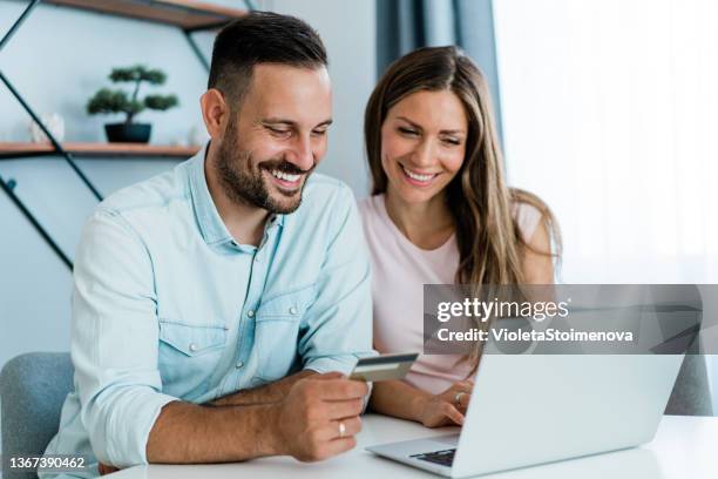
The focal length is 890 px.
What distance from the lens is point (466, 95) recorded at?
179 cm

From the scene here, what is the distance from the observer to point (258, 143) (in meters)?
1.43

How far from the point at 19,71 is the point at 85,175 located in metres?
0.37

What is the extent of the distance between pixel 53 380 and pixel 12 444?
12 centimetres

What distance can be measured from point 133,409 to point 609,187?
1.55 metres

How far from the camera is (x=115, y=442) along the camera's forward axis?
120 centimetres

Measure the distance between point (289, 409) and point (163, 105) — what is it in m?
1.92

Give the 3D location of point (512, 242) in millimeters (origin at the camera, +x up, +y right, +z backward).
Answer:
(-6, 314, -1821)

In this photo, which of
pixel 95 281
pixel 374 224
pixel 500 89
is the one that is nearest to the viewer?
pixel 95 281

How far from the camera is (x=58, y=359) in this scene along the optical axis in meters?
1.54

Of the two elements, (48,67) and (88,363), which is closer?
(88,363)

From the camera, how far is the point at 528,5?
8.15 feet

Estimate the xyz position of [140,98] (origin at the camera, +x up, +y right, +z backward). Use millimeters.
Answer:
(472, -730, -2961)

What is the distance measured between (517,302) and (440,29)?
109cm

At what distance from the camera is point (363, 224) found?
1.91 meters

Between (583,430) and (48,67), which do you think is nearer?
(583,430)

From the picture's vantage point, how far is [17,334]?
2713 mm

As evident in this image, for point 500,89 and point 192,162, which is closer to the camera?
point 192,162

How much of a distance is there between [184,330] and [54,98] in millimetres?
1620

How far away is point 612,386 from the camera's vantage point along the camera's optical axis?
3.62 feet

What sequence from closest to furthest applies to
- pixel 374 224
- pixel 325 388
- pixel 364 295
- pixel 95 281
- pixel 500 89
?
pixel 325 388 → pixel 95 281 → pixel 364 295 → pixel 374 224 → pixel 500 89

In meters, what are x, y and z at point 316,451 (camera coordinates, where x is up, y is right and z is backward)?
(-0.26, -0.05, -1.08)

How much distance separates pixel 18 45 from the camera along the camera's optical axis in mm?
2678
